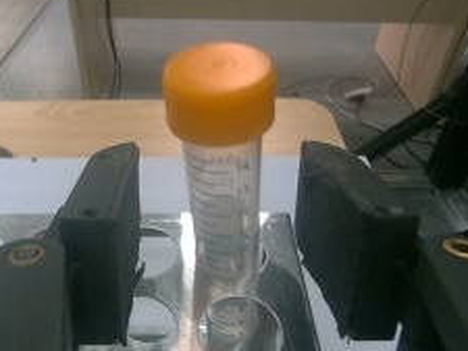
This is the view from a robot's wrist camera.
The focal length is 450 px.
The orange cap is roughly 1.9 cm across.
